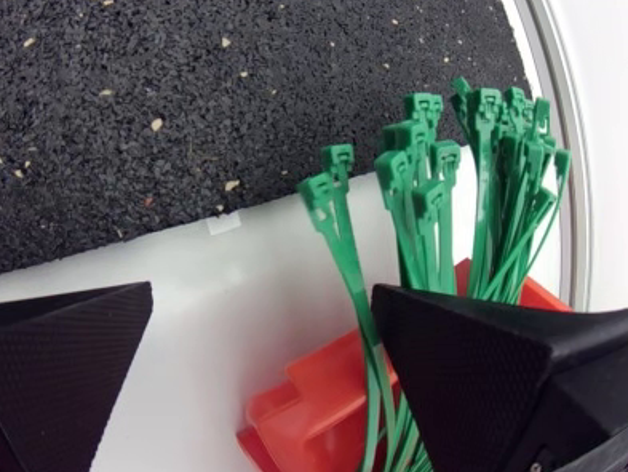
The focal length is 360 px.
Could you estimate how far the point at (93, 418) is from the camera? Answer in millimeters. roughly 65 mm
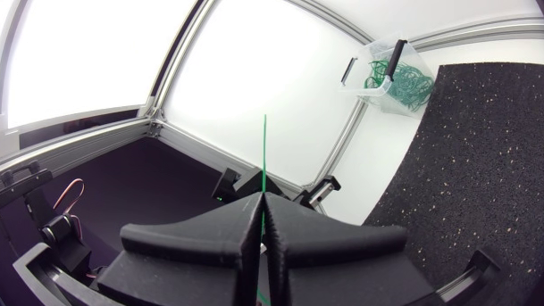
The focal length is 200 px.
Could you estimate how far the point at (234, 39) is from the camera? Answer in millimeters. roughly 704 mm
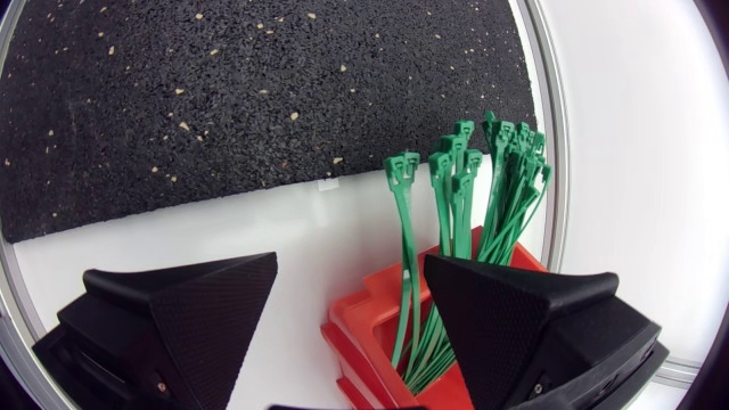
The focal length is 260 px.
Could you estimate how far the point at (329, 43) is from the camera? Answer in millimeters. roughly 149 mm
